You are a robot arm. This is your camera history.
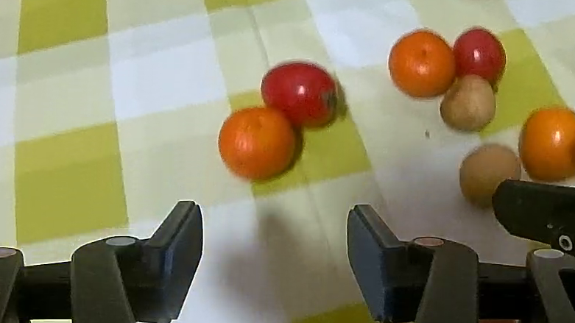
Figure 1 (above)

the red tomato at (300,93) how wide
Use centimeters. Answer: Best guess: 3.5 cm.
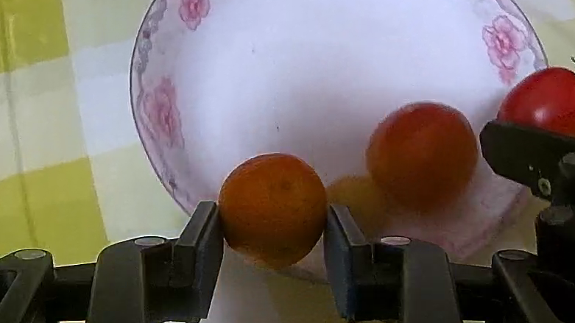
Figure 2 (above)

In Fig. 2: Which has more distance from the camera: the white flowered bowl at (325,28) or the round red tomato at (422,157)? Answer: It would be the white flowered bowl.
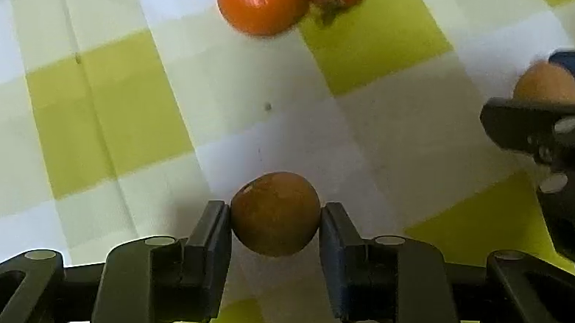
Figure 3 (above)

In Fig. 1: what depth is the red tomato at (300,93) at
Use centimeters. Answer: The depth is 23.6 cm.
